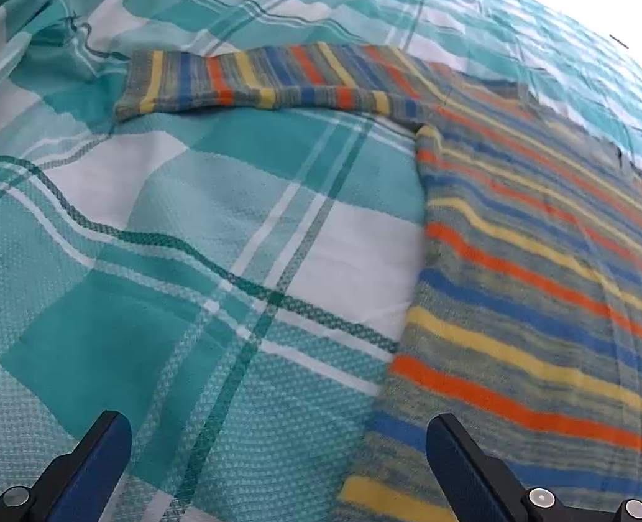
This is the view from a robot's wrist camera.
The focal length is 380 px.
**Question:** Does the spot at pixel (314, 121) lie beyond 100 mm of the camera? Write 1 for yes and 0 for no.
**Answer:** 1

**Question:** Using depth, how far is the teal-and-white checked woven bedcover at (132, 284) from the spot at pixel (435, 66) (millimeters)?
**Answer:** Around 367 mm.

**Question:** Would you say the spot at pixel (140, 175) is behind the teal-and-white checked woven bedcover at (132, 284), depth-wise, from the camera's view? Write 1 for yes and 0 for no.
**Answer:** 1

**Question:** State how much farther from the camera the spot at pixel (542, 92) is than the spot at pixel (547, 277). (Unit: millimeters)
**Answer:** Around 201 mm deeper.

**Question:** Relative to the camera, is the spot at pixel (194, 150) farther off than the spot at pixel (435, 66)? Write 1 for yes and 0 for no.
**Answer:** 0

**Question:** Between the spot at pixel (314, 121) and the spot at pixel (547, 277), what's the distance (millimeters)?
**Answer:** Around 177 mm.

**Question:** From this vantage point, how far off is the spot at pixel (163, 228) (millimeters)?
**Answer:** I'd say 173 mm.

